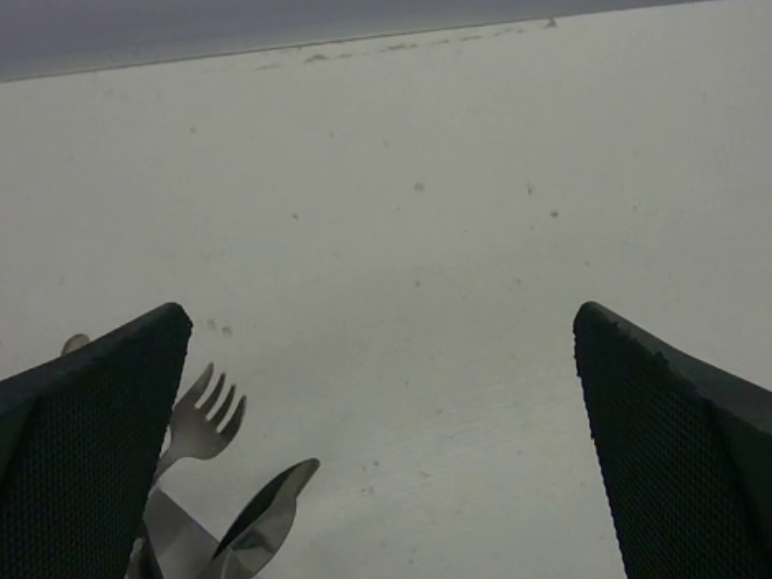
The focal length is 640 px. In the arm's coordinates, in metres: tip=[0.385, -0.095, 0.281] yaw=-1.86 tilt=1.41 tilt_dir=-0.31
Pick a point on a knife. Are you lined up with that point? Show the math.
Knife: pixel (254, 520)
Going straight down, the gripper lands at: (330, 530)
Error right in the image ≈ -0.034 m
Error up in the image ≈ -0.014 m
Image right, in the arm's axes = (cos(yaw), sin(yaw)) = (cos(-1.86), sin(-1.86)) = (-0.285, -0.958)
Image up, in the arm's axes = (-sin(yaw), cos(yaw)) = (0.958, -0.285)
Move = error right × image right + error up × image up = -0.034 × (-0.285, -0.958) + (-0.014) × (0.958, -0.285) = (-0.004, 0.037) m
Target = tip + move = (0.385, -0.095) + (-0.004, 0.037) = (0.381, -0.058) m
Length of the move = √((-0.004)² + 0.037²) = 0.037 m
Lined up (within 0.02 m)? 0.037 ≥ 0.02, so no
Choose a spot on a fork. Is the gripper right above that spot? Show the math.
Fork: pixel (203, 418)
Going straight down, the gripper lands at: (330, 530)
Error right in the image ≈ -0.056 m
Error up in the image ≈ 0.019 m
Image right, in the arm's axes = (cos(yaw), sin(yaw)) = (cos(-1.86), sin(-1.86)) = (-0.285, -0.958)
Image up, in the arm's axes = (-sin(yaw), cos(yaw)) = (0.958, -0.285)
Move = error right × image right + error up × image up = -0.056 × (-0.285, -0.958) + 0.019 × (0.958, -0.285) = (0.034, 0.048) m
Target = tip + move = (0.385, -0.095) + (0.034, 0.048) = (0.419, -0.047) m
Length of the move = √(0.034² + 0.048²) = 0.059 m
Lined up (within 0.02 m)? 0.059 ≥ 0.02, so no
